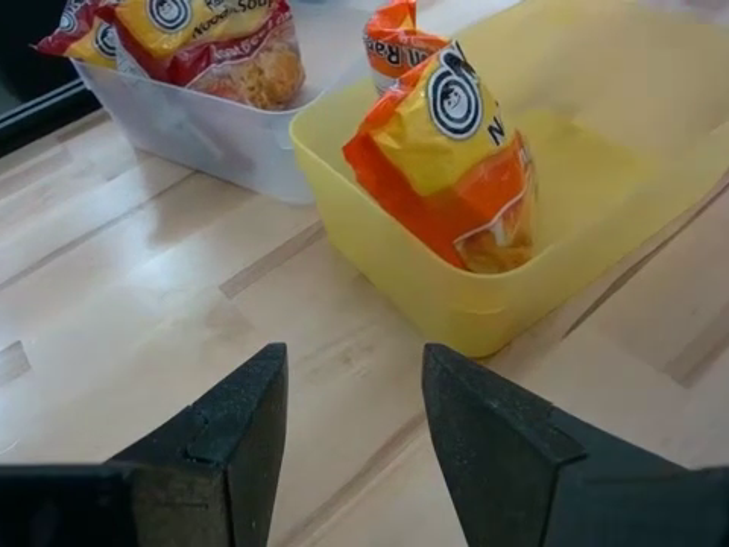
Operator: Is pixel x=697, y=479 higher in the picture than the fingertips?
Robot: No.
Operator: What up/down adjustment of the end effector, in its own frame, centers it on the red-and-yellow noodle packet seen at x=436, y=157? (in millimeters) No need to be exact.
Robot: The gripper's vertical error to the red-and-yellow noodle packet seen at x=436, y=157, expressed in its own frame, is 37 mm up.
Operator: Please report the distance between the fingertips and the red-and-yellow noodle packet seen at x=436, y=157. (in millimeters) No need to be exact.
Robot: Looks like 88 mm.
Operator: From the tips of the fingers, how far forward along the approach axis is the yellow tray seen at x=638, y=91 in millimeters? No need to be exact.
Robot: 192 mm from the fingertips.
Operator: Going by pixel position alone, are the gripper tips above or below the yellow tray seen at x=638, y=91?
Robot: The gripper tips appear below the yellow tray seen at x=638, y=91 in the 2D image.
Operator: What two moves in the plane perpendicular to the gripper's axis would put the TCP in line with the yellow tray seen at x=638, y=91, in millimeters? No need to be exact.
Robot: The alignment correction needed for the yellow tray seen at x=638, y=91 in the gripper's own frame is 170 mm right and 60 mm up.
